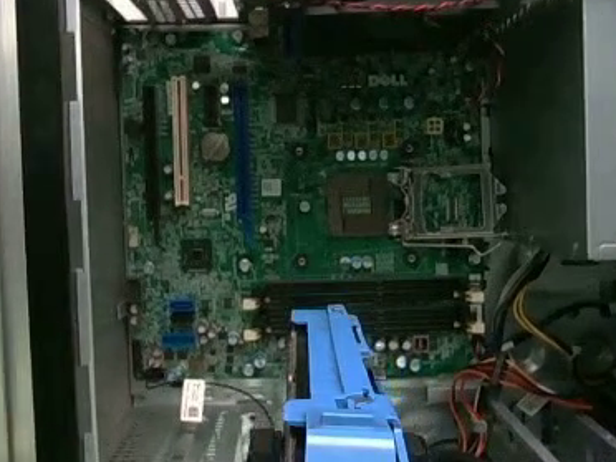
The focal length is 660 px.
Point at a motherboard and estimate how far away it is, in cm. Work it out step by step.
Position in the image: (297, 182)
Opposite edges: (125, 204), (496, 201)
Apparent span = √((496 − 125)² + (204 − 201)²) = 371 px
Physical span ≈ 24.6 cm
Distance from the camera = focal length × physical span / apparent span = 660 × 24.6 / 371 = 43.8 cm
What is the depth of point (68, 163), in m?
0.29
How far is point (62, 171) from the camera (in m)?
0.29
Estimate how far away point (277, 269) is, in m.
0.45
